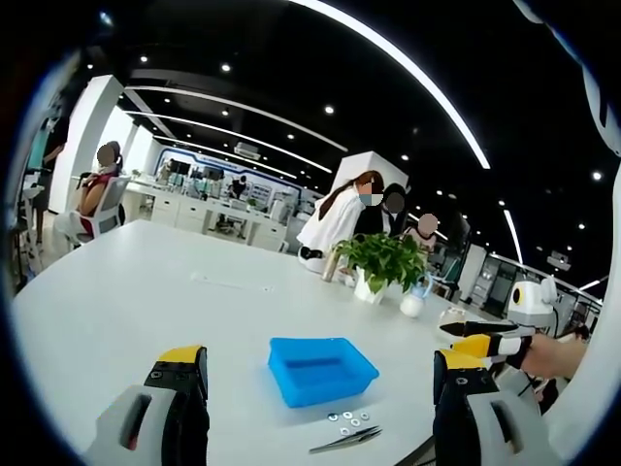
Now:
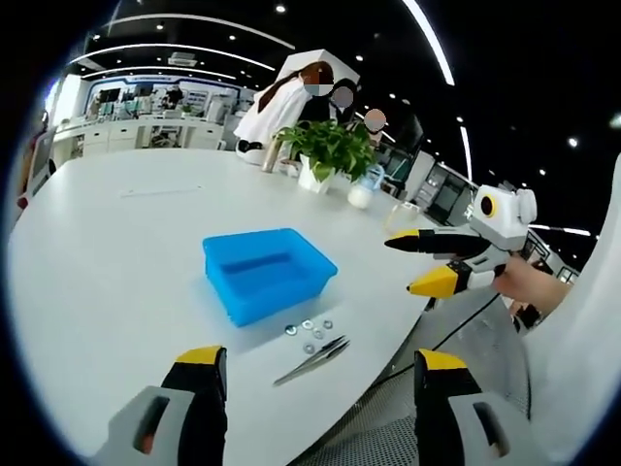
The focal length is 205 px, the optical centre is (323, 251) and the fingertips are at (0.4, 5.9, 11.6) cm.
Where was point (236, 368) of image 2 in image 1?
[281, 435]
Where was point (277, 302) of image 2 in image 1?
[325, 394]
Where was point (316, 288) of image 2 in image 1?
[360, 388]
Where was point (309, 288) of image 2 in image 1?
[353, 387]
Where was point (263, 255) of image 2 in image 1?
[318, 357]
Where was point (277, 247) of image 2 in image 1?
[330, 352]
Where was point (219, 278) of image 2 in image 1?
[281, 370]
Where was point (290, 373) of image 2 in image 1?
[325, 446]
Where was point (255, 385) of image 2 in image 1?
[294, 450]
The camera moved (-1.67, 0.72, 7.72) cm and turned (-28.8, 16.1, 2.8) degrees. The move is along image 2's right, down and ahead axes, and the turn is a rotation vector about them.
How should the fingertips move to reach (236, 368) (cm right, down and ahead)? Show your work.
Match in image 1: (281, 435)
Lens distortion: too large to triangulate
Depth by eye ≈ 17.9 cm
Right of the camera ≈ -9.3 cm
Down from the camera ≈ 12.4 cm
From the fingertips = (right, down, depth) − fingertips = (-9.3, 12.4, 17.9) − (0.4, 5.9, 11.6) = (-9.7, 6.5, 6.3) cm
Would the fingertips close on that exact spot? no
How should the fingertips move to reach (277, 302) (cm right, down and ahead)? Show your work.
Match in image 1: (325, 394)
Lens distortion: too large to triangulate
Depth by eye ≈ 24.4 cm
Right of the camera ≈ -5.8 cm
Down from the camera ≈ 6.2 cm
From the fingertips = (right, down, depth) − fingertips = (-5.8, 6.2, 24.4) − (0.4, 5.9, 11.6) = (-6.2, 0.3, 12.8) cm
Would the fingertips close on that exact spot? no
